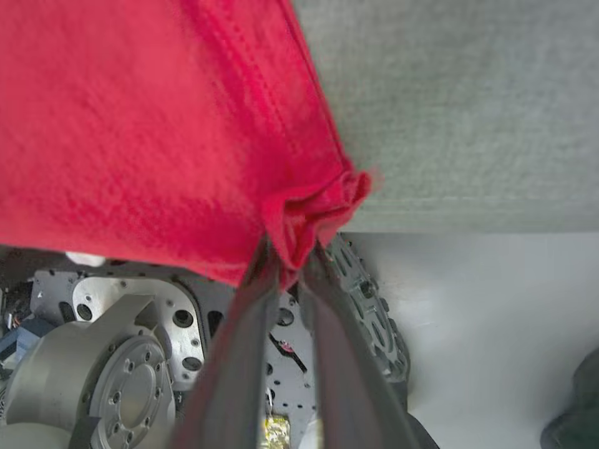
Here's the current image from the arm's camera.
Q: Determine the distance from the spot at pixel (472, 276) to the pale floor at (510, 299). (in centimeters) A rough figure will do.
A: 3 centimeters
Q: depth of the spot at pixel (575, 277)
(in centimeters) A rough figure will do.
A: 19 centimeters
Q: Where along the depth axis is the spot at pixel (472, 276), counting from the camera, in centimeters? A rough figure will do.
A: 18 centimeters
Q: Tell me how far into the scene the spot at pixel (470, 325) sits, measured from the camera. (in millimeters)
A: 196 millimeters
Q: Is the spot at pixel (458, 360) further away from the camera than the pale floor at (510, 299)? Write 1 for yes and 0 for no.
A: 1
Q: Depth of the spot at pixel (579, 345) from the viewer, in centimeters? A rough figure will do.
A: 20 centimeters
